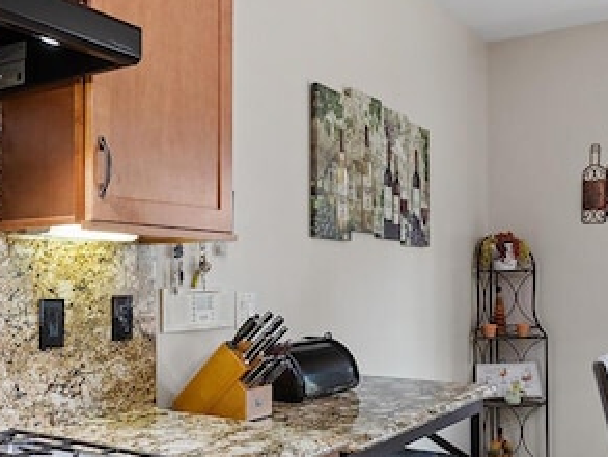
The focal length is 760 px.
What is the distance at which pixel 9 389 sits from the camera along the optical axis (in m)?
1.76

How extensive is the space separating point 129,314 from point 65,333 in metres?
0.25

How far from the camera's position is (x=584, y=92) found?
4865mm

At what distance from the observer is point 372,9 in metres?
3.76

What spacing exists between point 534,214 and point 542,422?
4.19 ft

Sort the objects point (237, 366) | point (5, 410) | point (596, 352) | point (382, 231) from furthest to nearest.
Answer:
point (596, 352) > point (382, 231) > point (237, 366) > point (5, 410)

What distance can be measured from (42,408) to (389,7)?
2.79 meters

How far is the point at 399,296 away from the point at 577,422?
163cm

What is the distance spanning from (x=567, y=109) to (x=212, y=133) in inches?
135

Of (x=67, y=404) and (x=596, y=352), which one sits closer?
(x=67, y=404)

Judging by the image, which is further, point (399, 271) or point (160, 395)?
point (399, 271)

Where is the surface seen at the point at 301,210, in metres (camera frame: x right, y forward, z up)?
(-0.02, 3.07, 0.07)

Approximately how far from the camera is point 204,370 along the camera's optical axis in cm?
216

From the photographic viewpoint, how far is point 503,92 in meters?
5.13

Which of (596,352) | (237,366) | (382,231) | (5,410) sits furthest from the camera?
(596,352)

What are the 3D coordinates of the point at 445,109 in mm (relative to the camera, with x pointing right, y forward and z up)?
(781, 4559, 664)

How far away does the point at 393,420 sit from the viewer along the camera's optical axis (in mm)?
2136

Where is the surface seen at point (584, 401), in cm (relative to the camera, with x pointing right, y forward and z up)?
(165, 470, -104)

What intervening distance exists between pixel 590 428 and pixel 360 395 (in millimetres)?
2659

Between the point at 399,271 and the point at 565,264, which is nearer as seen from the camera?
the point at 399,271

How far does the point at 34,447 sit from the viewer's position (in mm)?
1552

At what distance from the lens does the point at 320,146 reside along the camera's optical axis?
10.4 feet

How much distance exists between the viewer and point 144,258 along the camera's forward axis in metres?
2.23
